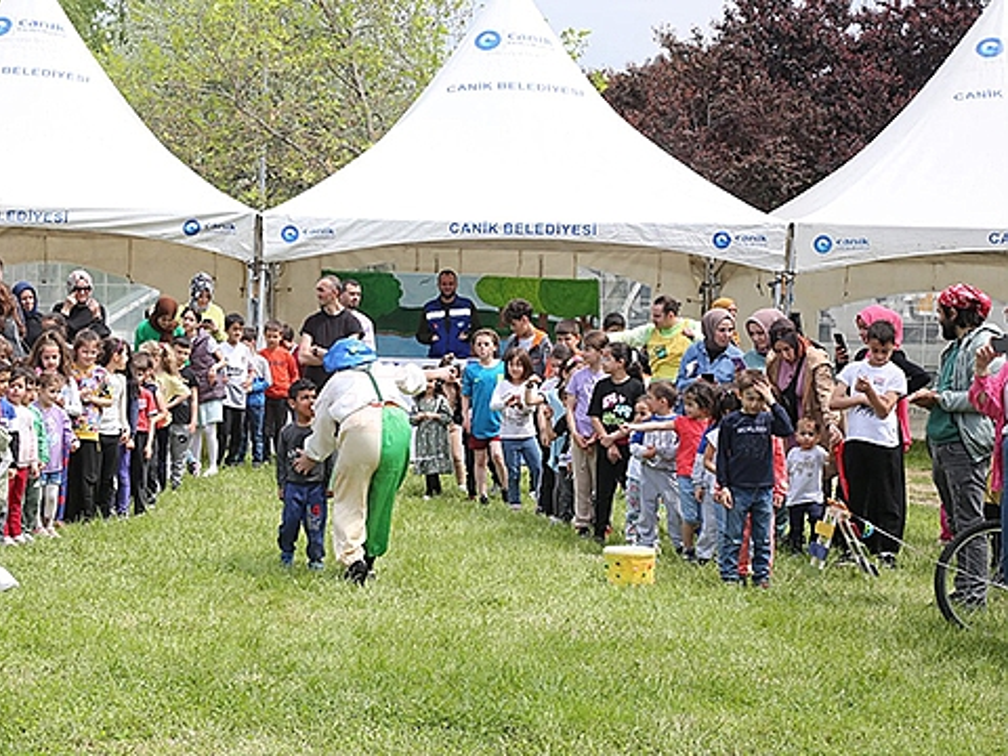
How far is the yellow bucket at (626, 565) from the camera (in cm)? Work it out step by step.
Edge pixels: (603, 559), (656, 559)
True span ≈ 30.3 cm
Span in pixels = 656 - 603 = 53 px
Focal length ≈ 1580 px
Depth = focal length × true span / span in pixels = 1580 × 30.3 / 53 = 903.3 cm
